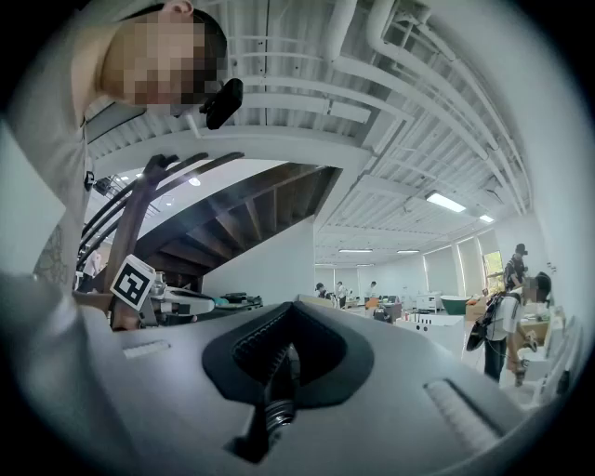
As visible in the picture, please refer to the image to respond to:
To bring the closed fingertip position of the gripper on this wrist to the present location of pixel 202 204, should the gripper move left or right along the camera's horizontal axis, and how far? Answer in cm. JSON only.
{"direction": "left", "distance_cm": 71.4}

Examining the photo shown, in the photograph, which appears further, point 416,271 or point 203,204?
point 416,271

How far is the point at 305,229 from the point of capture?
2.391 metres

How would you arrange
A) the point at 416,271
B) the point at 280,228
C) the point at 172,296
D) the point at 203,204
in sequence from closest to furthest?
the point at 172,296 < the point at 203,204 < the point at 280,228 < the point at 416,271

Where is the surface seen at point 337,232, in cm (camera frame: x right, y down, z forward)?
(95.0, -2.7, 314.6)

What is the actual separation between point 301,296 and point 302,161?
71.36 inches

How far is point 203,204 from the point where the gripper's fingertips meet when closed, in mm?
1134

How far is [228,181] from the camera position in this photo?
1046 millimetres

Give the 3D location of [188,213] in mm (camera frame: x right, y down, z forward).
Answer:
(-823, -157, 911)

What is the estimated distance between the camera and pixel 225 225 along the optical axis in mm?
1213

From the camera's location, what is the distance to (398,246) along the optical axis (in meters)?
4.142

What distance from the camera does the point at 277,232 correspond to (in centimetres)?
221.7

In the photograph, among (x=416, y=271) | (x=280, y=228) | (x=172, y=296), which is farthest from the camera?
(x=416, y=271)

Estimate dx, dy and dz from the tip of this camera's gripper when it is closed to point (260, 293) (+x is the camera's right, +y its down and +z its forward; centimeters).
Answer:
(-51.9, 82.3, 184.6)

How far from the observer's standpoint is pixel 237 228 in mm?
1601

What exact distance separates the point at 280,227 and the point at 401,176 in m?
1.915

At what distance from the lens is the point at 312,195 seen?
199.6cm

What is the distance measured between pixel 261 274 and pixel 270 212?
989mm

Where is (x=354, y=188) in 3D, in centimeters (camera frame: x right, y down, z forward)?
(67.5, -53.2, 152.1)

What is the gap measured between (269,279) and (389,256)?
433.6 cm

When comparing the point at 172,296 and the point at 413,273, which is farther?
the point at 413,273

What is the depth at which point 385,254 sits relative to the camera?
429.6 centimetres

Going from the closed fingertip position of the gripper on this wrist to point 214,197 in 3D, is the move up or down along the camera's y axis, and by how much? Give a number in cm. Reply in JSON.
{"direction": "up", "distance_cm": 33.6}

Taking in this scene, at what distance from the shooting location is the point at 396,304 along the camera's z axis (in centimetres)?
346.0

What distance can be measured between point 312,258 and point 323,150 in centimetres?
165.0

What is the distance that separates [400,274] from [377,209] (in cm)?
357.5

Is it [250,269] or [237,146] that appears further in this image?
[250,269]
